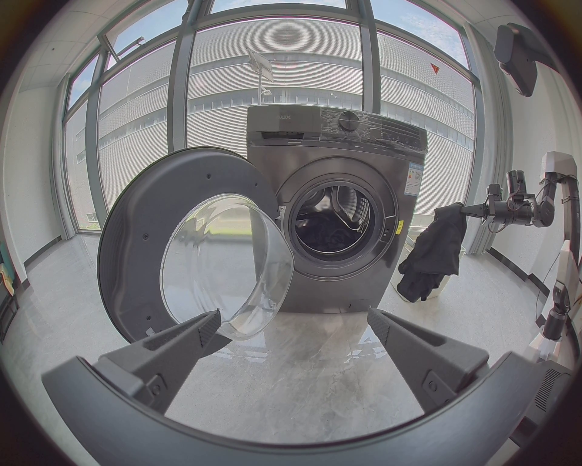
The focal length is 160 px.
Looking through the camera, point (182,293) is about 21.9 cm away.
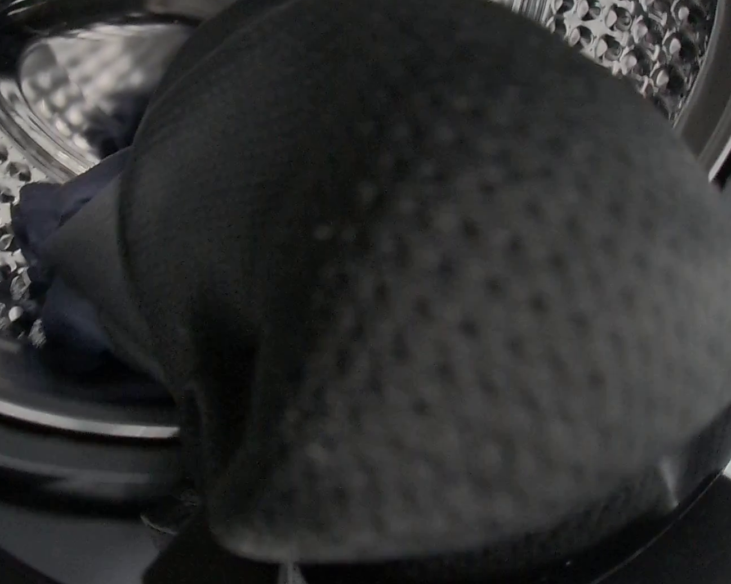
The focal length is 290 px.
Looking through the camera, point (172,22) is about 11.5 cm away.
